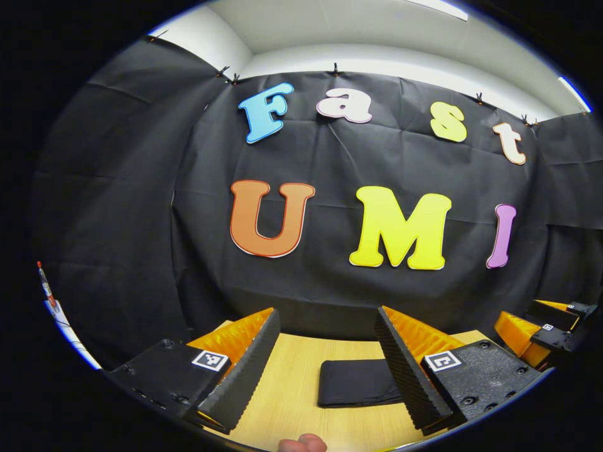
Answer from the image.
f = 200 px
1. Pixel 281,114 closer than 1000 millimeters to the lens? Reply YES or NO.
YES
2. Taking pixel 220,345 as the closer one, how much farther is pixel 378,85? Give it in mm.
~509 millimeters
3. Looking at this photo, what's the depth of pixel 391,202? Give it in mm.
~560 millimeters
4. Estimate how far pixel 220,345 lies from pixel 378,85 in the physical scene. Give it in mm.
~967 millimeters
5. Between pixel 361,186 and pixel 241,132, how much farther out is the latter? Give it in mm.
~116 millimeters
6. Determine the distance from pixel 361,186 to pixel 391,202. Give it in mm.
~106 millimeters
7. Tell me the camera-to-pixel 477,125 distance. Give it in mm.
~512 millimeters
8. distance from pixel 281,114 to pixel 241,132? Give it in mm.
~176 millimeters
